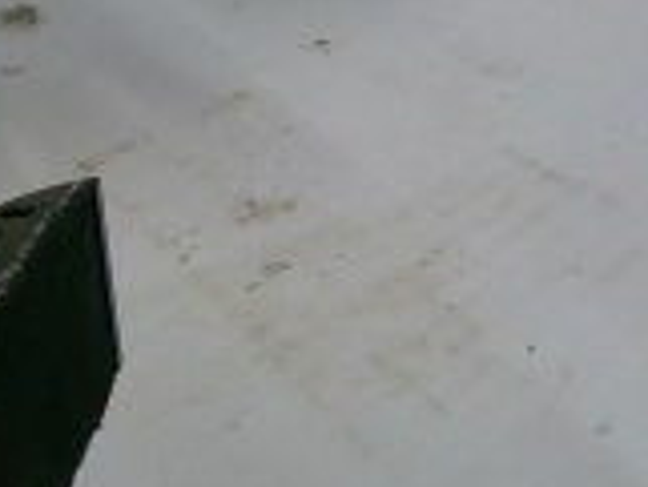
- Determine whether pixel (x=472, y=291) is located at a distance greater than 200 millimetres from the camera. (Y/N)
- Y
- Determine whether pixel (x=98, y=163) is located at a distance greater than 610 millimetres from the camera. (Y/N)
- N
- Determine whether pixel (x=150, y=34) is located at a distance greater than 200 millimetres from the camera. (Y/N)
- Y
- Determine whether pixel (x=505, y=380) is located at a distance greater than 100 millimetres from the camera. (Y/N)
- Y
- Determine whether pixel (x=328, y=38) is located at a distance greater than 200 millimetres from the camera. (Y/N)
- Y
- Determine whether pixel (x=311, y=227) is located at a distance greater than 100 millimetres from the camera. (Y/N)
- Y
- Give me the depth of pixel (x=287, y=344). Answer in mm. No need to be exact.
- 249 millimetres
